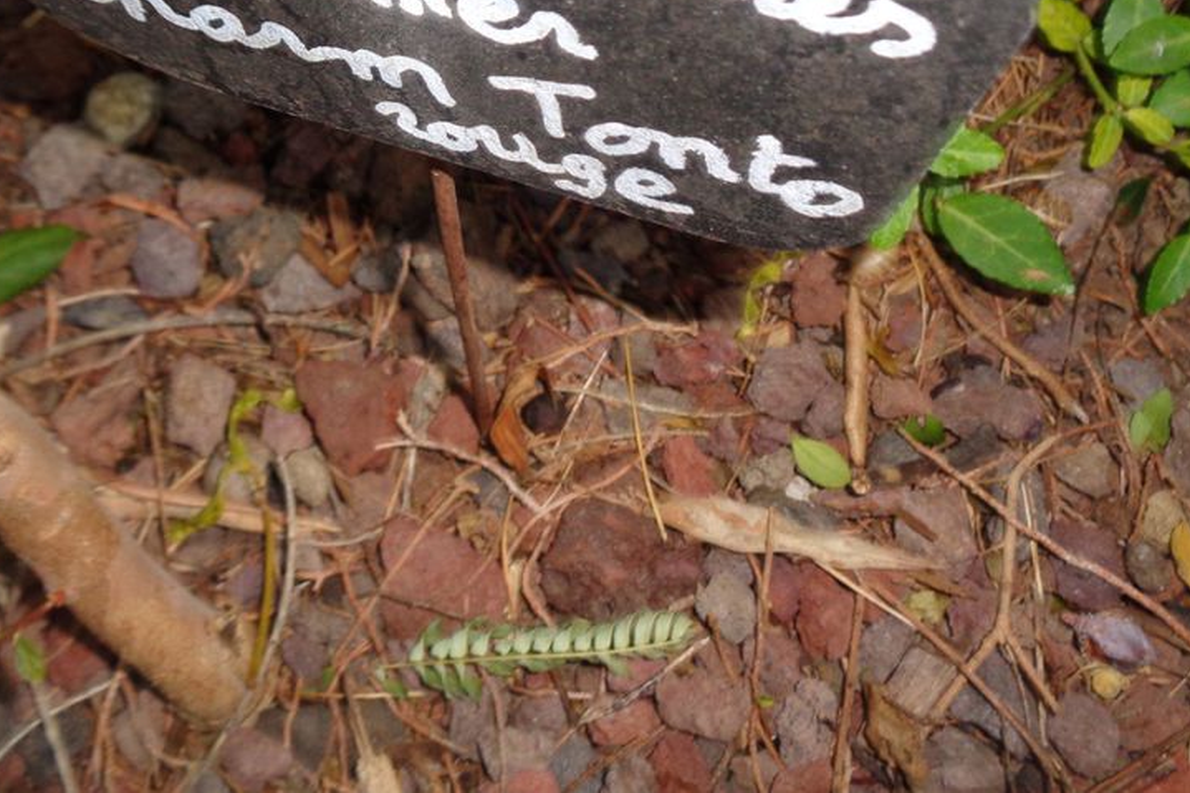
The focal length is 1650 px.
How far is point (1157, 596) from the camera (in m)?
0.282
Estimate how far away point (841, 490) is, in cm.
28.8
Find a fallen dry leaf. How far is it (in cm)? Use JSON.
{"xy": [783, 528], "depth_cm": 28.3}
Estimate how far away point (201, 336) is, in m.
0.297
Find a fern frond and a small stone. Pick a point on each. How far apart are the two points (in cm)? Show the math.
Fern frond: pixel (542, 646), depth ~ 26.7 cm
Small stone: pixel (614, 563), depth ~ 27.5 cm
Offset across the image ~ 1.7 cm
Depth offset = 27.5 - 26.7 = 0.8 cm
Total distance = sqrt(offset across the image**2 + depth offset**2) = sqrt(1.7**2 + 0.8**2) = 1.9 cm
